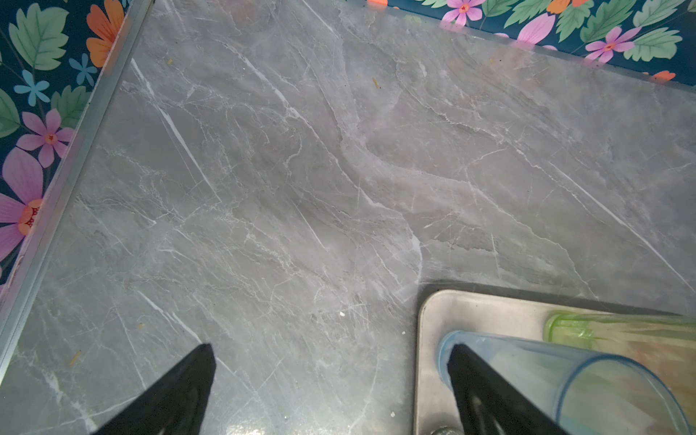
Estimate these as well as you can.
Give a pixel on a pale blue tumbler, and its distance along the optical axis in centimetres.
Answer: (565,376), 13 cm
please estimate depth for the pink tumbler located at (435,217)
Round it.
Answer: can't see any pink tumbler
